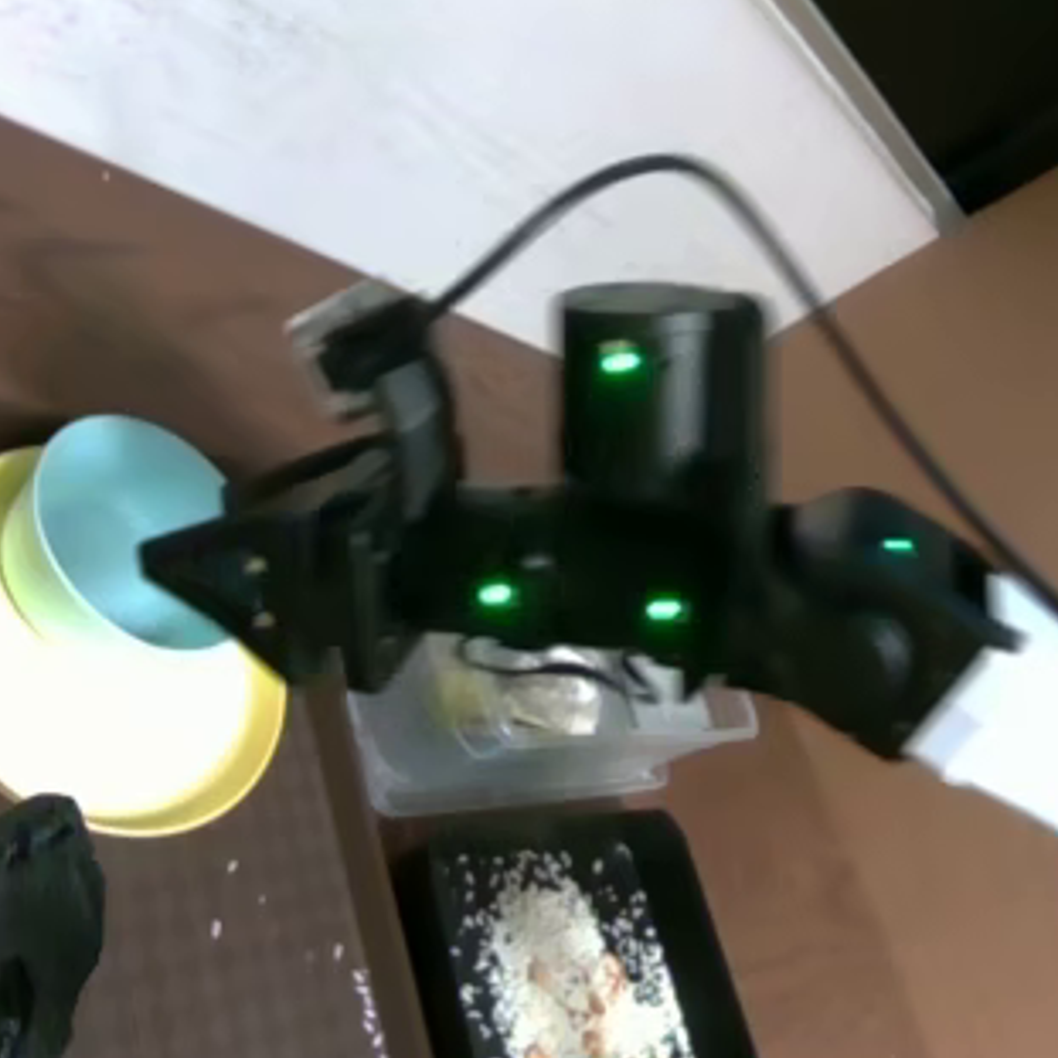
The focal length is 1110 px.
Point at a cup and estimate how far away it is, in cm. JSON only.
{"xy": [124, 484], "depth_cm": 51.0}
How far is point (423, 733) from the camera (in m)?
0.642
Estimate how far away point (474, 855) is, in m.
0.629
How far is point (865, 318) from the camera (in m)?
1.173
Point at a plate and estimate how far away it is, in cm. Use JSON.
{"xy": [124, 729], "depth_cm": 48.5}
